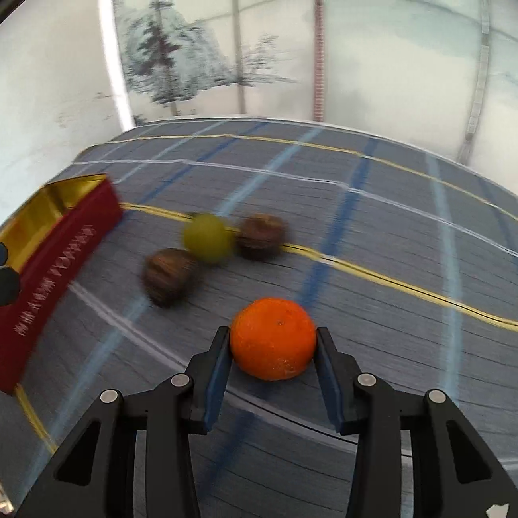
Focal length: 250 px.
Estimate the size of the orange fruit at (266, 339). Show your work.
True span ≈ 3.7 cm
Opposite edges: (230, 339), (315, 339)
Span in pixels = 315 - 230 = 85 px
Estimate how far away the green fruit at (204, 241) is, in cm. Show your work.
True span ≈ 2.9 cm
Opposite edges: (192, 254), (223, 223)
Span in pixels = sqrt((223 - 192)^2 + (254 - 223)^2) = 44 px
Distance from the camera = focal length * true span / span in pixels = 250 * 2.9 / 44 = 16.5 cm
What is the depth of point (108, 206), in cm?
20.1
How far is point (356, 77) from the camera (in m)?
0.530
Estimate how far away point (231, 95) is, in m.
0.948
